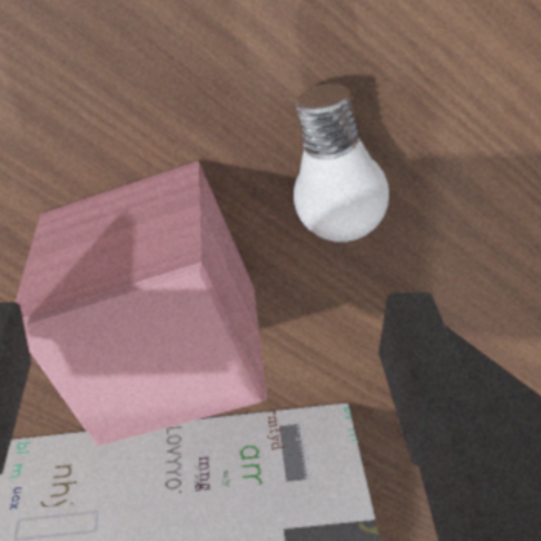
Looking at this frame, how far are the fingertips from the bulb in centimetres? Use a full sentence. Distance from the claw tips to the bulb is estimated at 4.6 cm.
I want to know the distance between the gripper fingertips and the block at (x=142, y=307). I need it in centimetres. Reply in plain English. Straight-line range from the fingertips to the block at (x=142, y=307): 1.5 cm.
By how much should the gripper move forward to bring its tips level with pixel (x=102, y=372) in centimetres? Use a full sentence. The gripper's remaining advance to be level with pixel (x=102, y=372) is 0.9 cm.
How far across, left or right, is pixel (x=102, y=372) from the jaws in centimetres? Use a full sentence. The side-to-side move that centers the gripper on pixel (x=102, y=372) is 2.1 cm to the left.
